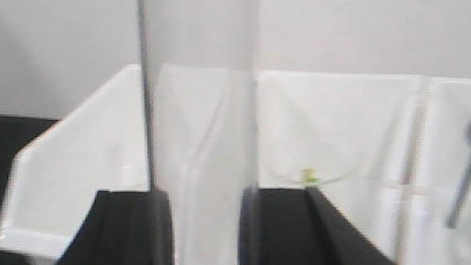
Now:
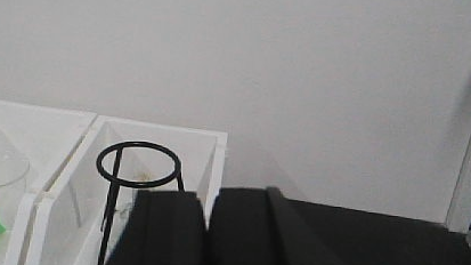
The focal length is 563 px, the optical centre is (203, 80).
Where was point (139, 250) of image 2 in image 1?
on the gripper
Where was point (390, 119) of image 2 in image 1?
out of view
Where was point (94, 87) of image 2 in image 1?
[402, 45]
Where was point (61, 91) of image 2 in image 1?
[358, 55]
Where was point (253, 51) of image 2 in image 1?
out of view
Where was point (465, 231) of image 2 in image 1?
out of view
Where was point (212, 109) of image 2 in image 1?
out of view
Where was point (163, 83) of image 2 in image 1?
out of view
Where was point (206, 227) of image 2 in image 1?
on the gripper
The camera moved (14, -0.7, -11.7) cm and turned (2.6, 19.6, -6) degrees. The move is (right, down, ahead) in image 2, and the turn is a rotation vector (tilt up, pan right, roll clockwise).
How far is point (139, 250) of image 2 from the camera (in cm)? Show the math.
Match in image 1: it moves with the camera, so can't triangulate
Depth by eye: about 9.3 cm
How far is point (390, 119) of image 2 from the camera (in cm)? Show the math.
Match in image 1: out of view, so can't triangulate
Depth by eye: about 69.6 cm
